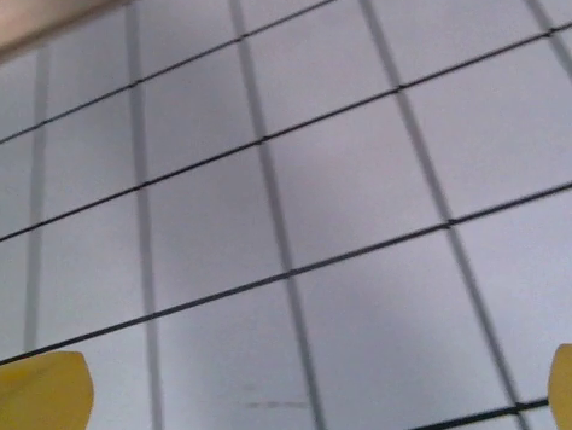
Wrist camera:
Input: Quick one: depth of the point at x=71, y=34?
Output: Approx. 18 inches.
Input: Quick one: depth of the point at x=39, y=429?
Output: Approx. 3 inches.
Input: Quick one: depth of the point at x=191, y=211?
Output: Approx. 13 inches.
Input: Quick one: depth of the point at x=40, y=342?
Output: Approx. 14 inches.
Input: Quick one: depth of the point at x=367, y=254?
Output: Approx. 11 inches.
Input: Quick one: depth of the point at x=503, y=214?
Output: Approx. 10 inches.
